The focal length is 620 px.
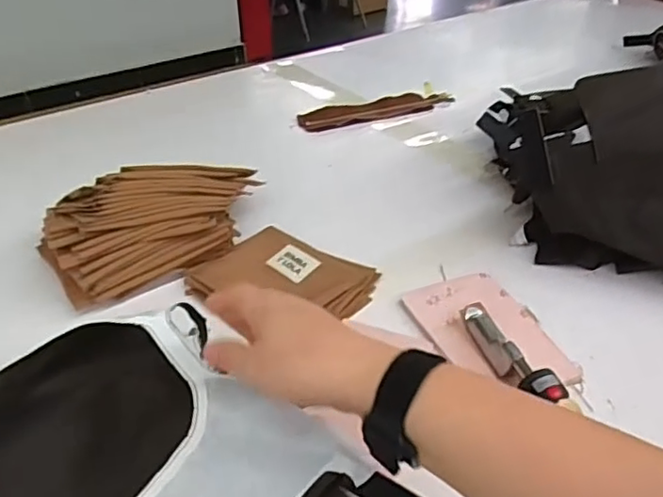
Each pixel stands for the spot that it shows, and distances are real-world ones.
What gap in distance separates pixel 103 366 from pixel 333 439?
0.201 meters

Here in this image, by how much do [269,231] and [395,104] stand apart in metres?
0.493

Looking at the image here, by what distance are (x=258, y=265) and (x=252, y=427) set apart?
334mm

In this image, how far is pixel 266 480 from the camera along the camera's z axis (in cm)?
42.6

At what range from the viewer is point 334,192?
95.0 centimetres

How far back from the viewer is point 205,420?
17.26 inches

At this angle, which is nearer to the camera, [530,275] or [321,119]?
[530,275]

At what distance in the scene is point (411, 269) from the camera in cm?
74.3

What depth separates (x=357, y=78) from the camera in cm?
149.0

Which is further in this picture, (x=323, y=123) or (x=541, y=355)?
(x=323, y=123)

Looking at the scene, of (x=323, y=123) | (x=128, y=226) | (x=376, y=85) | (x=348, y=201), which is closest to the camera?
(x=128, y=226)

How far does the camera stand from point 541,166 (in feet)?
2.315

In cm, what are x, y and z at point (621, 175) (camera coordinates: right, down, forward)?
(32.6, -8.2, 69.2)

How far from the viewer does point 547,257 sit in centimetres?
75.2

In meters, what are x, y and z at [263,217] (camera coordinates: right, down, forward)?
(-0.099, -0.044, 0.895)

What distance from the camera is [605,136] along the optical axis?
2.260 feet

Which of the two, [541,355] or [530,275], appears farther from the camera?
[530,275]

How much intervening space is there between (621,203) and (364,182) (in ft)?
1.275

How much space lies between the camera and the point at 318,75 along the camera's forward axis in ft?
4.863

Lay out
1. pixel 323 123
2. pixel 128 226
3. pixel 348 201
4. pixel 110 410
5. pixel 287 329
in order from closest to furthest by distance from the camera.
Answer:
pixel 287 329, pixel 110 410, pixel 128 226, pixel 348 201, pixel 323 123

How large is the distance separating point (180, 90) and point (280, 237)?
0.551 m

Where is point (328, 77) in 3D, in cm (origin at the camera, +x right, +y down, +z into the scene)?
(-0.8, -41.7, 150.3)

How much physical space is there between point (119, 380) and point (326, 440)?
0.189 m
